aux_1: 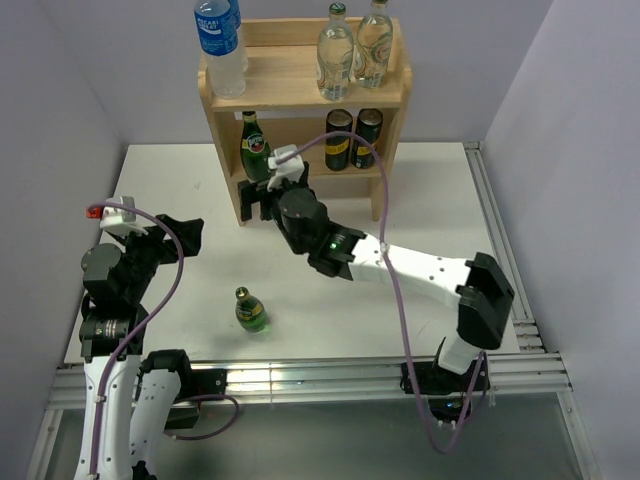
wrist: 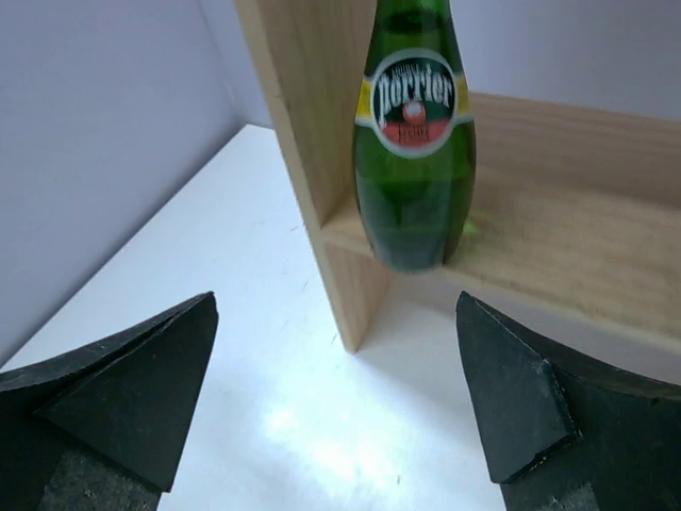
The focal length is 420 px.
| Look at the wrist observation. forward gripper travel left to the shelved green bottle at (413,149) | 7.7 centimeters. |
